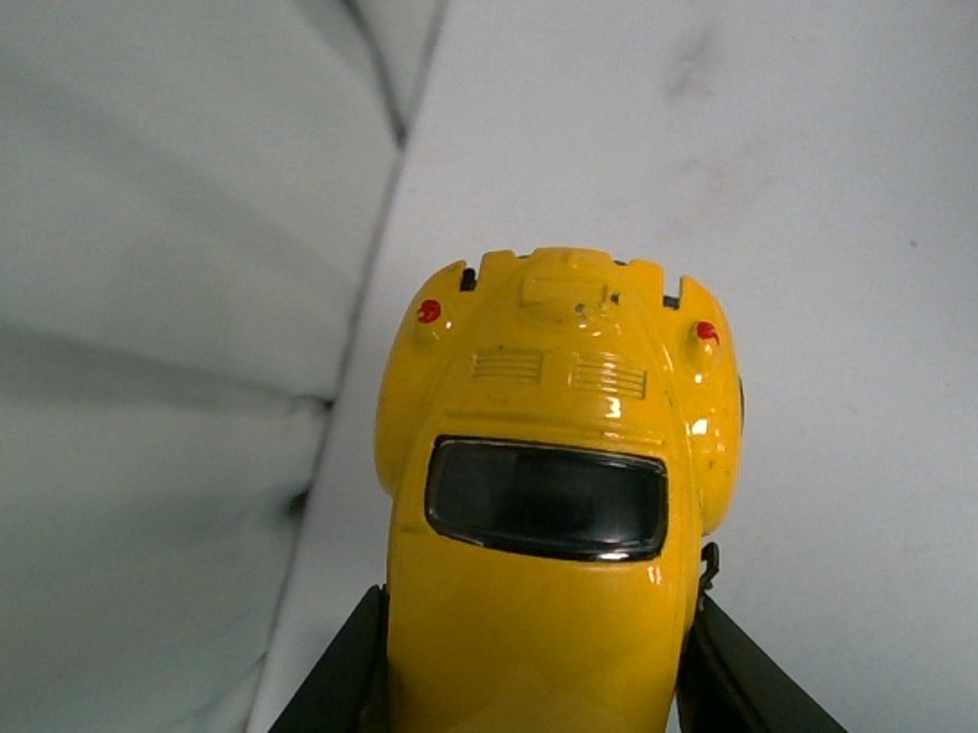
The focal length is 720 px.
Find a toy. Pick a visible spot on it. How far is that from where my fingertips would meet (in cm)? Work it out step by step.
Where the fingertips would meet: at (517, 592), depth ~ 10.2 cm
Toy: at (560, 426), depth ~ 8.0 cm
Forward = object depth - fingertip depth = 8.0 - 10.2 = -2.2 cm
Right of the fingertips ~ 0.3 cm
Down from the fingertips ~ -2.3 cm
Distance = sqrt(forward**2 + right**2 + down**2) = sqrt((-2.2)**2 + 0.3**2 + (-2.3)**2) = 3.2 cm
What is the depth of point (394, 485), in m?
0.10
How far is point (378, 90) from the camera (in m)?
0.32
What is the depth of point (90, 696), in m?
0.22
